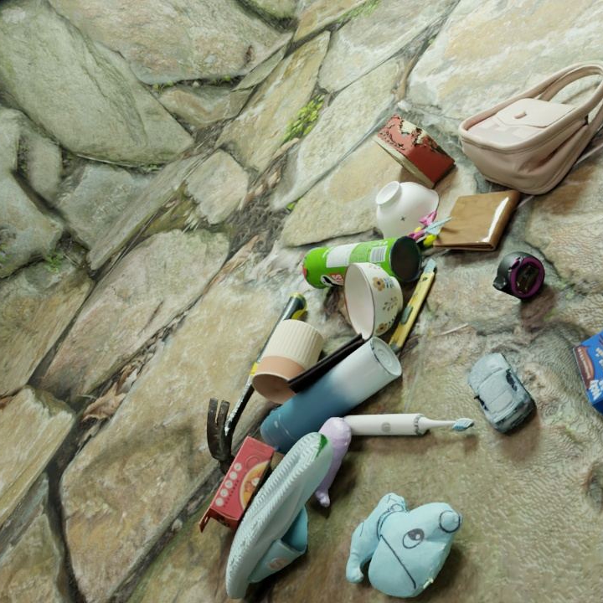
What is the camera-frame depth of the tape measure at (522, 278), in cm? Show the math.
Edge pixels: (498, 265), (542, 284)
True size parallel to the image plane ≈ 6.0 cm
Size in pixels = sqrt((542 - 498)^2 + (284 - 265)^2) = 48 px
Focal length ≈ 770 px
Depth = focal length * true size / size in pixels = 770 * 6.0 / 48 = 96.2 cm
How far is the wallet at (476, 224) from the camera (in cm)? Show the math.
Edge pixels: (434, 246), (519, 192)
True size parallel to the image plane ≈ 14.7 cm
Size in pixels = sqrt((519 - 434)^2 + (246 - 192)^2) = 101 px
Depth = focal length * true size / size in pixels = 770 * 14.7 / 101 = 112.1 cm
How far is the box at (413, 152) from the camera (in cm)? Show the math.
Edge pixels: (386, 122), (443, 177)
True size parallel to the image plane ≈ 13.7 cm
Size in pixels = sqrt((443 - 386)^2 + (177 - 122)^2) = 79 px
Depth = focal length * true size / size in pixels = 770 * 13.7 / 79 = 133.5 cm
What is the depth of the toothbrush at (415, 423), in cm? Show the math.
Edge pixels: (348, 425), (473, 423)
True size parallel to the image plane ≈ 15.5 cm
Size in pixels = sqrt((473 - 348)^2 + (425 - 423)^2) = 125 px
Depth = focal length * true size / size in pixels = 770 * 15.5 / 125 = 95.5 cm
